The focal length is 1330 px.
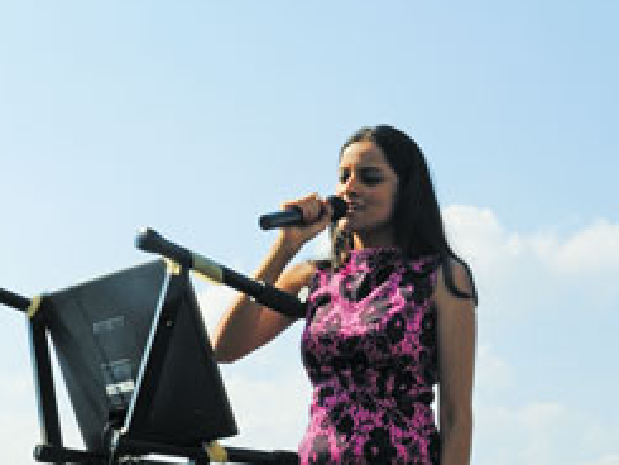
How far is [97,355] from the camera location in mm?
1978

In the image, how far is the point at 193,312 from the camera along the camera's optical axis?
1871 mm

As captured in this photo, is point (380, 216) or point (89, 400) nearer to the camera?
point (89, 400)

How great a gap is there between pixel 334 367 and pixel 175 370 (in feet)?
1.73

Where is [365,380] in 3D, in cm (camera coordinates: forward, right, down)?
(229, 10, 26)

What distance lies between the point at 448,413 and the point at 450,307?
0.19 metres

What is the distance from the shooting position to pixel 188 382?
73.3 inches

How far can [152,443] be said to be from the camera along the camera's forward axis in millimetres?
1833

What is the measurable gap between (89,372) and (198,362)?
8.5 inches

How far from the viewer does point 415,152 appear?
2.48 m

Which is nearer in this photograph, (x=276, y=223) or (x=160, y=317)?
(x=160, y=317)

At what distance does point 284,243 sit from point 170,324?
52 cm

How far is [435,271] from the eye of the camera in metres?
2.37

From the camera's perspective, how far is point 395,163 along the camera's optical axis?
2452mm

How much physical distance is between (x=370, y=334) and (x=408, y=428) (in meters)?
0.18

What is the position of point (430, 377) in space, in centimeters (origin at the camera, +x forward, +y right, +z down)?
(232, 21, 26)

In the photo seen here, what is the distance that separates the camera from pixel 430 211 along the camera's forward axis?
2.47 metres

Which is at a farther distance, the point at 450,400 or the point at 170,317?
the point at 450,400

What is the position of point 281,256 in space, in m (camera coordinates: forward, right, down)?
(2.34, -0.05, 0.04)

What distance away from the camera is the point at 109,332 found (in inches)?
77.8

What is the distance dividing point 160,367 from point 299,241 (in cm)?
54
